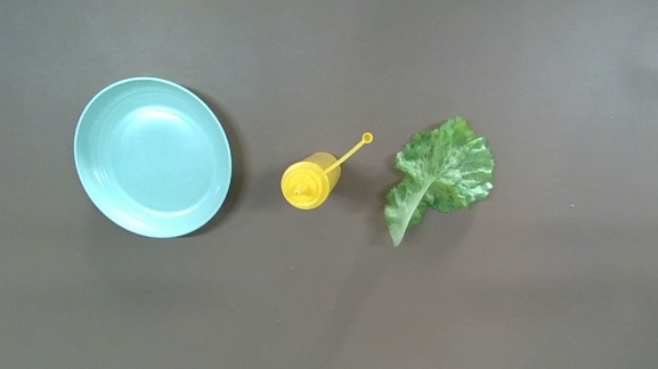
Moving the mint green plate at (151, 144) over to the green lettuce leaf requires a horizontal shift in the frame to the right.
If the robot picked up the mint green plate at (151, 144), it would carry it to the yellow squeeze bottle by moving it to the right in the frame.
